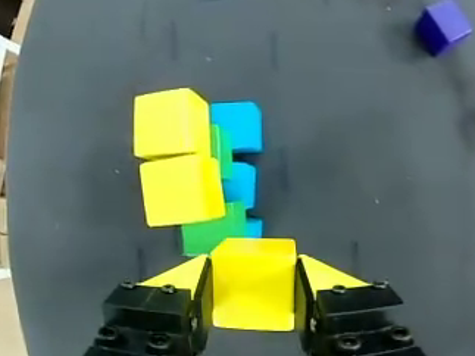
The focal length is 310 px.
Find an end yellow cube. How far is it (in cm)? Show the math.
Location: (171, 119)
Opposite edges: (169, 90), (173, 155)
Span in pixels = √((173 − 169)² + (155 − 90)²) = 65 px
True span ≈ 3.1 cm
Depth = focal length × true span ÷ span in pixels = 310 × 3.1 ÷ 65 = 14.8 cm
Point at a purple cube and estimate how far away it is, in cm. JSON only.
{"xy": [441, 25], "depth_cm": 18.1}
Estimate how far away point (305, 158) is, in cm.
21.5
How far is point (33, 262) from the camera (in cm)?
24.2
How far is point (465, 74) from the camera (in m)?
0.202
